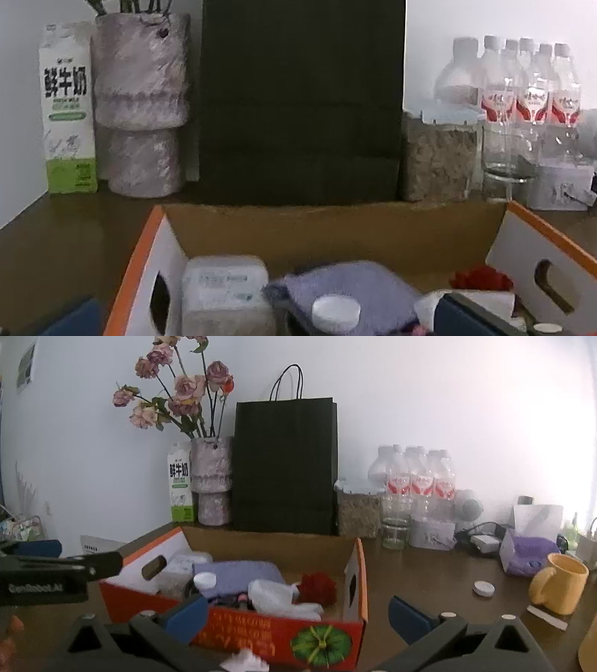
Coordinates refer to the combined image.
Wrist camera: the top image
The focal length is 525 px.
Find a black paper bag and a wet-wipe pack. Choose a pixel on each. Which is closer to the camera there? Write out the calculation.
Black paper bag: at (304, 71), depth ≈ 63.6 cm
Wet-wipe pack: at (227, 307), depth ≈ 34.3 cm
Comparison: 34.3 < 63.6
Answer: wet-wipe pack
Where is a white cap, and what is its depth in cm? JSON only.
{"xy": [336, 315], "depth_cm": 31.4}
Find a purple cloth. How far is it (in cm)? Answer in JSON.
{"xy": [364, 296], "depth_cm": 35.4}
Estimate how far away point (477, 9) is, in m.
0.715
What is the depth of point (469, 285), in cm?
39.4
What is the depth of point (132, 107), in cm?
64.5
